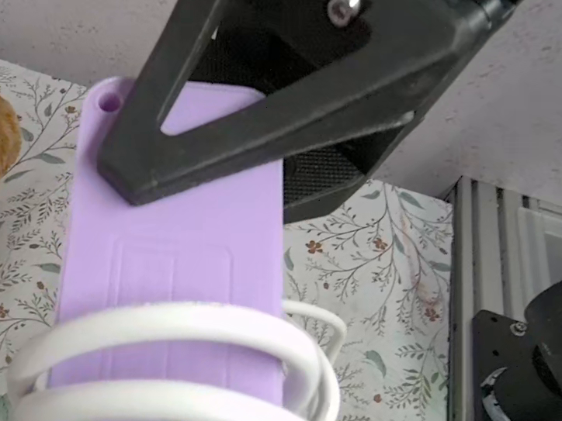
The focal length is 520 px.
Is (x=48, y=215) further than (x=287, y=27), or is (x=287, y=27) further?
(x=48, y=215)

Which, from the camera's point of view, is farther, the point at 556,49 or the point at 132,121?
the point at 556,49

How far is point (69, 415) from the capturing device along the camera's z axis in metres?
0.083

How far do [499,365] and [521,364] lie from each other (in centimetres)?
5.4

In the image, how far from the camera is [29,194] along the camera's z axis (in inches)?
20.74

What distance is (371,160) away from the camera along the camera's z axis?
16.8 centimetres

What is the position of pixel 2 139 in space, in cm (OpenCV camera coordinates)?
(-24.4, -6.3, 43.0)

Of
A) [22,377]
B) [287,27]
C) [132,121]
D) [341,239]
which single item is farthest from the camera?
[341,239]

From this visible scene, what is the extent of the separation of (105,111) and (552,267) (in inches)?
25.59

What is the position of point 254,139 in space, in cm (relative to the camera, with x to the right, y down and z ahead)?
(-0.7, -1.4, 12.1)

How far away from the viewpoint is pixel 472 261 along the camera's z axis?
0.644 metres

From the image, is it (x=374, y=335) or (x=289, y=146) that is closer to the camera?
(x=289, y=146)

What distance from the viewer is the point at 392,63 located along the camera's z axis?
13.1cm

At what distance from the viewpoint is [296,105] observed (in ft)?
0.409

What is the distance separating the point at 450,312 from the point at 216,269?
0.530m

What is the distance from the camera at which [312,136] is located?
0.129m

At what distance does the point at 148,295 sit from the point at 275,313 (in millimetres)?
27

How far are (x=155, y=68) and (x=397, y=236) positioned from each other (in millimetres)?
538

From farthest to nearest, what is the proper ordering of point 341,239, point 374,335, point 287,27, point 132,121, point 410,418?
1. point 341,239
2. point 374,335
3. point 410,418
4. point 287,27
5. point 132,121

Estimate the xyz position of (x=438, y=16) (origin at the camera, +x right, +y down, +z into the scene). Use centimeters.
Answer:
(3.1, -3.8, 13.6)

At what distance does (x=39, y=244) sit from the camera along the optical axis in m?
0.483

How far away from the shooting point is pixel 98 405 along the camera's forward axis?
3.26 inches

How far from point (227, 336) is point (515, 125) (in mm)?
685
